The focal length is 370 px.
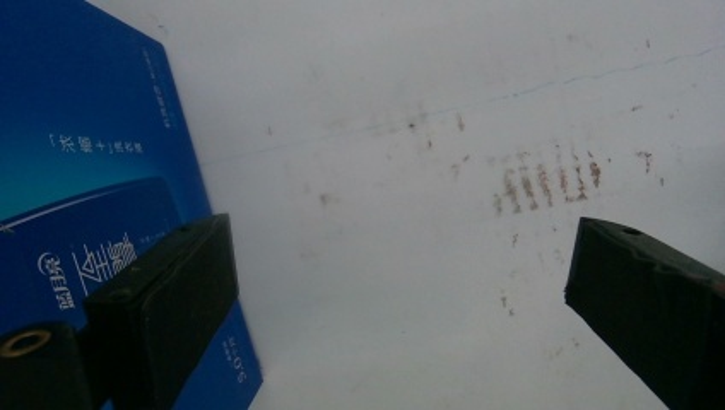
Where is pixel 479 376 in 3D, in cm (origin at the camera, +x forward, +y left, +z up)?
(26.8, -8.5, -12.4)

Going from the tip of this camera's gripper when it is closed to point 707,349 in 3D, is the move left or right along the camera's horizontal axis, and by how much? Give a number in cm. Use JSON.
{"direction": "right", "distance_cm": 4.8}

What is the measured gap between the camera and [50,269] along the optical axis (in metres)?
0.13

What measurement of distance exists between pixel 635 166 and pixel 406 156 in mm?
151

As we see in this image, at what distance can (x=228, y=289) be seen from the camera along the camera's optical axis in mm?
91

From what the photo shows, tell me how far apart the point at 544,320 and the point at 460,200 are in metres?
0.10

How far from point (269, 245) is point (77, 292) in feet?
0.43

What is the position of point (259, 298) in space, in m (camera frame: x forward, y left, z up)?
(0.266, 0.075, -0.066)

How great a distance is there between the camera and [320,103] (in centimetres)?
24.5

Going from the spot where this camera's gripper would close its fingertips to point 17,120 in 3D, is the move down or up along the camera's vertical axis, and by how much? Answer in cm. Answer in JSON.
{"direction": "up", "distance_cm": 3.7}

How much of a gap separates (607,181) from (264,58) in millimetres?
241

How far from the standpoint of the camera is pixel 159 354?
63 mm

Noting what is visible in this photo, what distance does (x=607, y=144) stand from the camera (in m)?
0.24

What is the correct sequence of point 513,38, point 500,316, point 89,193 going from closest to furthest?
point 89,193 → point 513,38 → point 500,316

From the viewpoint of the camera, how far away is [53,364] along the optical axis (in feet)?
0.16

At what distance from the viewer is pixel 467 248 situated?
10.03 inches

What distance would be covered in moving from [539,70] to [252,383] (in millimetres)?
284

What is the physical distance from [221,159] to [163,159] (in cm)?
4.5

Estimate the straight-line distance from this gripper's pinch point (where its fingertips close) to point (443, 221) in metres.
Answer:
0.15

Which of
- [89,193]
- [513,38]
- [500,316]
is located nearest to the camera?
[89,193]

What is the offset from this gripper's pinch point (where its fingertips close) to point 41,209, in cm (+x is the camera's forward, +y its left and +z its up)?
(1.5, 12.2, 0.6)

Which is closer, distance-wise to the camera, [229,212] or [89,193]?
[89,193]

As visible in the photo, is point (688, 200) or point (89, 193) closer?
point (89, 193)

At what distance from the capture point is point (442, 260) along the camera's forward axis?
0.842 ft

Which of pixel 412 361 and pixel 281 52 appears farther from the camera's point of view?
pixel 412 361

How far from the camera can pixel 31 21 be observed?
143 mm

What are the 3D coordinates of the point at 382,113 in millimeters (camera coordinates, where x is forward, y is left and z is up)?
(244, -13, 61)
